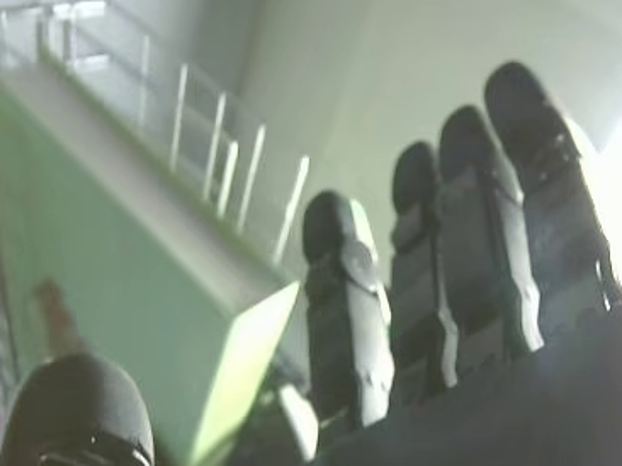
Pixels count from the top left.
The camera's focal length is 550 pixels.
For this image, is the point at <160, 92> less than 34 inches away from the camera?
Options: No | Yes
Yes
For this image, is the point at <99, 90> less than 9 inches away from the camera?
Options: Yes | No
No
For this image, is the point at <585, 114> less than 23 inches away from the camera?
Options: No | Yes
Yes
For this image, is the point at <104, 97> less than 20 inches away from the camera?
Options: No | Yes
Yes
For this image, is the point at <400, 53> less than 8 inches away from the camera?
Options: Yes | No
No
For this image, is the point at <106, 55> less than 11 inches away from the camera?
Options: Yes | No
No
